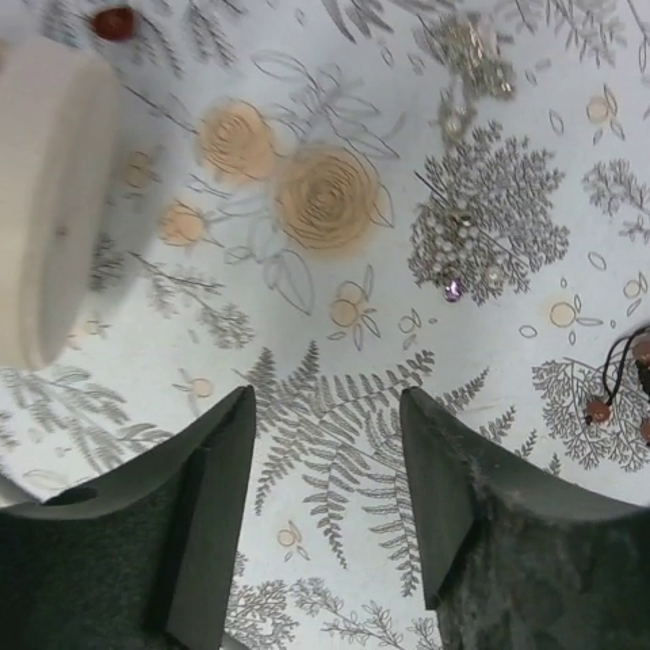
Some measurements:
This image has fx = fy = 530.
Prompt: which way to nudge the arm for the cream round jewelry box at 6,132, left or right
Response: Left

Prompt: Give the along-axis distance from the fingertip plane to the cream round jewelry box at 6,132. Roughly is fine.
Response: 36 mm

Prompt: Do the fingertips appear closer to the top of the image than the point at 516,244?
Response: No

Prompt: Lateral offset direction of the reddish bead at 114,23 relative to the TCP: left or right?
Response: Left

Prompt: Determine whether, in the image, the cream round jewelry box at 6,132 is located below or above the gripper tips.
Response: Above

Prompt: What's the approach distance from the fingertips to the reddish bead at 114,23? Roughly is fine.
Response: 125 mm

